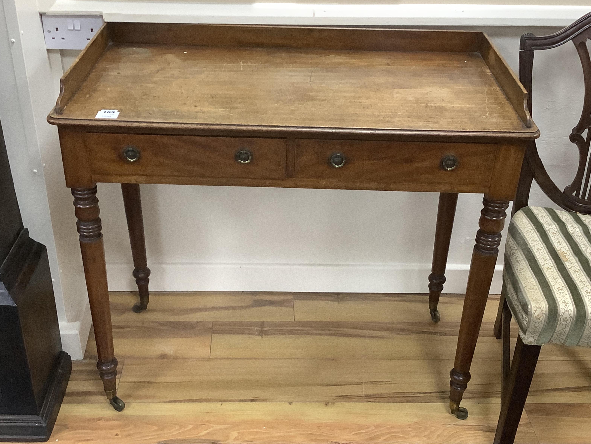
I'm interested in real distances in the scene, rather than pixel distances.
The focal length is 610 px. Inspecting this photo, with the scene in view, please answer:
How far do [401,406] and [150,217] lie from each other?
97 cm

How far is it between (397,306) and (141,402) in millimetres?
908

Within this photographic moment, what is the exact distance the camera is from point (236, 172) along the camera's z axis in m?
1.31

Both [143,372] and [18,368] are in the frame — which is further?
[143,372]

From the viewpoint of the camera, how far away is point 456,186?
1.32 m

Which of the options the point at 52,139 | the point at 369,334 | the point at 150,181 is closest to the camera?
the point at 150,181

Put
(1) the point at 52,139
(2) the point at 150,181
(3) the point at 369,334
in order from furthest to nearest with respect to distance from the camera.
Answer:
(3) the point at 369,334 → (1) the point at 52,139 → (2) the point at 150,181

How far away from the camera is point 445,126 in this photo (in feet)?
4.13

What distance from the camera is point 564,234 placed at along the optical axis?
5.09ft

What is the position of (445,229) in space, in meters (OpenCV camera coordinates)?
(0.46, 0.02, 1.90)

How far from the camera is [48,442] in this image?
1605 mm

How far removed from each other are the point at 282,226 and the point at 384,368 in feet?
1.80

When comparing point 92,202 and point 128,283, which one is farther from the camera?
point 128,283

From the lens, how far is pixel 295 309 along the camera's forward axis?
6.85 ft

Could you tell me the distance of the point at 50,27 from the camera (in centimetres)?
156

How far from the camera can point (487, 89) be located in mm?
1417

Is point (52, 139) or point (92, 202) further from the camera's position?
point (52, 139)

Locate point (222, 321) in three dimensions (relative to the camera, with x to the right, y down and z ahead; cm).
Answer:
(-24, 33, 202)

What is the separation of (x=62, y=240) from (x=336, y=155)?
2.94ft

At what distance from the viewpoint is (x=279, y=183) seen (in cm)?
133

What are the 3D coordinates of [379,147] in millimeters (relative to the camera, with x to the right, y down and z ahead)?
(174, -154, 1269)

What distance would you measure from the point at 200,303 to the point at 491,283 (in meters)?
0.95

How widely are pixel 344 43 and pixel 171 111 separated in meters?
0.56
